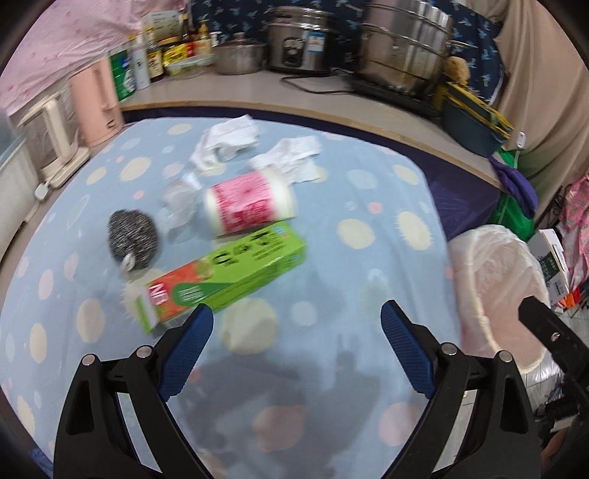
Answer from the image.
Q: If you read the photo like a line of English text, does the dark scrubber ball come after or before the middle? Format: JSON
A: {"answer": "before"}
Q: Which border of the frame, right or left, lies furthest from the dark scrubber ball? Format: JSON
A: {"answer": "right"}
